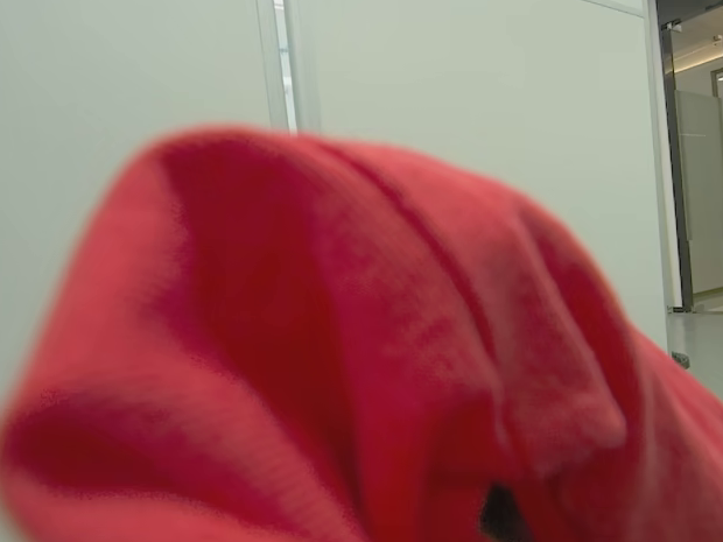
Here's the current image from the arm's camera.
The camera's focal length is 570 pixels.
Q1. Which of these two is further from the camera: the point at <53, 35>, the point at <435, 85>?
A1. The point at <435, 85>.

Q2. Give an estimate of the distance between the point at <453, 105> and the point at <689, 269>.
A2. 382.7 centimeters.

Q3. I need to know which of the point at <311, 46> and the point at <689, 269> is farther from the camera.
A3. The point at <689, 269>.

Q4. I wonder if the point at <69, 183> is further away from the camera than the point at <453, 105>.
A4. No.

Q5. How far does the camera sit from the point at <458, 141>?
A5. 109.6 centimeters.

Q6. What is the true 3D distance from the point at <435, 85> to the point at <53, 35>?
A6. 62.7 centimeters.

